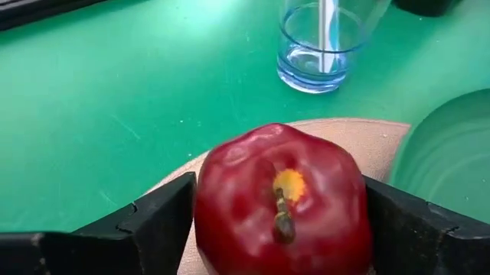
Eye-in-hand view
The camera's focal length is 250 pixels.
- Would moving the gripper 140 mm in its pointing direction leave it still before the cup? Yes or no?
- No.
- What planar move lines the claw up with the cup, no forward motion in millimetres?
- 43 mm right, 70 mm up.
